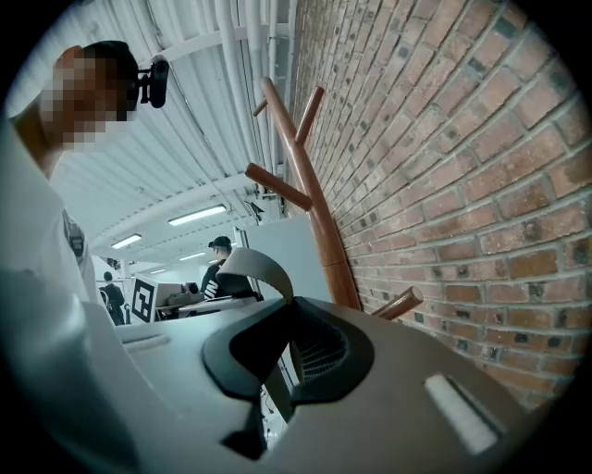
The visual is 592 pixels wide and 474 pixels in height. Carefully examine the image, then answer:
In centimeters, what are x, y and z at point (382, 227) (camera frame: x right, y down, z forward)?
(32.9, -1.9, 48.2)

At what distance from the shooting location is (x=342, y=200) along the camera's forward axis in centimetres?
71.9

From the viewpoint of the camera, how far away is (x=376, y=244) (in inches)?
21.26

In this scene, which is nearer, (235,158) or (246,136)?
(246,136)

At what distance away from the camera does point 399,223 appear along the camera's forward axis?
400 mm

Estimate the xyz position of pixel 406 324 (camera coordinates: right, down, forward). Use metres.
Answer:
(0.451, 0.378, 0.419)

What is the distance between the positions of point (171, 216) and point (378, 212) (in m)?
3.866

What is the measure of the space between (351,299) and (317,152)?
0.900 meters

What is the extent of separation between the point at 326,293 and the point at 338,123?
0.860 m

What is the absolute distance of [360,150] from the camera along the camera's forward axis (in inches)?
18.40

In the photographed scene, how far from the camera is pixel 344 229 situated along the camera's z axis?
79.2 centimetres

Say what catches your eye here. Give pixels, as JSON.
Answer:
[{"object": "strap", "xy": [249, 269]}]

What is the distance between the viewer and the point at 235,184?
230.3 cm

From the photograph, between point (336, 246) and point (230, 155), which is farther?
point (230, 155)

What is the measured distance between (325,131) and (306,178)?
67.6 cm

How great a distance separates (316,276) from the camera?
2.432ft

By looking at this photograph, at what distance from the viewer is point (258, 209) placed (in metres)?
2.347
